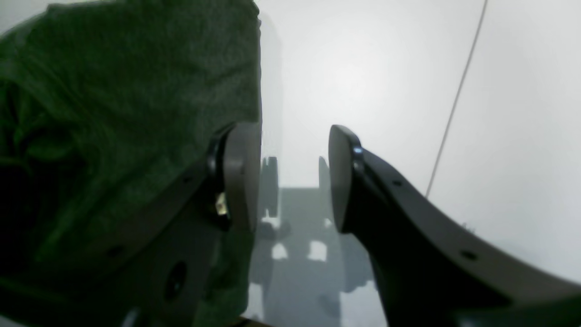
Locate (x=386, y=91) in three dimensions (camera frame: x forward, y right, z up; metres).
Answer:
(0.175, 0.067, 0.051)

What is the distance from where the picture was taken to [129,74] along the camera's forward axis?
0.160 m

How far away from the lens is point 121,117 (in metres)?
0.168

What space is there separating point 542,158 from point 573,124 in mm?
29

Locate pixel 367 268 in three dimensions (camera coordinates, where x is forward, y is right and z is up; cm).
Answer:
(19.1, 5.9, -8.0)

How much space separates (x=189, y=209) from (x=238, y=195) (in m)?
0.018

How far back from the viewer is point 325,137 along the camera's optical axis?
0.184 meters

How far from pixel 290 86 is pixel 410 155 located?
3.92 inches

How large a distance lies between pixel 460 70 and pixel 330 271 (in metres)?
0.173

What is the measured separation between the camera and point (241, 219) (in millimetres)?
92

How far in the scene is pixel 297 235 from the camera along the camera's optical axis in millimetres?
196

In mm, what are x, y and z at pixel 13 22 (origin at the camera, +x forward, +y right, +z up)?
(211, -243, 123)

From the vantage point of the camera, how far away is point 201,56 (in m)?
0.151

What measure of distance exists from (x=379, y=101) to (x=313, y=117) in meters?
0.048

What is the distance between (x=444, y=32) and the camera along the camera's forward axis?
0.166 m

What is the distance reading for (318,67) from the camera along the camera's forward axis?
180 millimetres

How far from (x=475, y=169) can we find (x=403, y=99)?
0.070 metres

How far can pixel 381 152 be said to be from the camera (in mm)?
180
